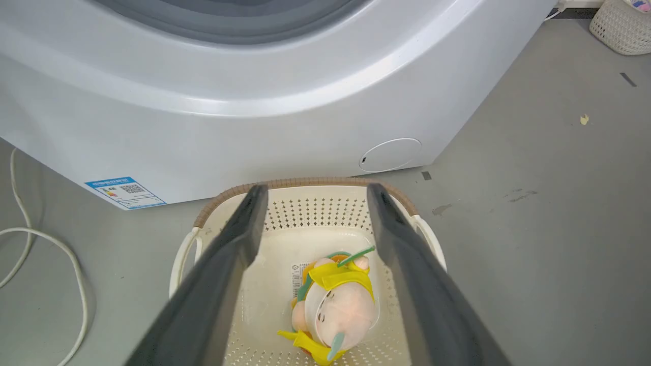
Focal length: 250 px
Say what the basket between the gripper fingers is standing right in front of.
a washing machine
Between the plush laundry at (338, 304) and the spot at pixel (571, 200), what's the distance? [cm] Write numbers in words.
fifty-nine centimetres
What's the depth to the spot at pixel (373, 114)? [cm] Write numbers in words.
thirty-four centimetres
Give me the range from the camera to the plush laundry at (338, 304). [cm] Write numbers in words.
twenty-eight centimetres
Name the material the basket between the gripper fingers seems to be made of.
plastic
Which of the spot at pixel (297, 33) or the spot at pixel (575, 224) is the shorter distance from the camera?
the spot at pixel (297, 33)
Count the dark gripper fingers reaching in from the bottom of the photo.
two
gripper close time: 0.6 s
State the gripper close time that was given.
The gripper close time is 0.6 s.
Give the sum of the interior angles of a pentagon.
540 degrees
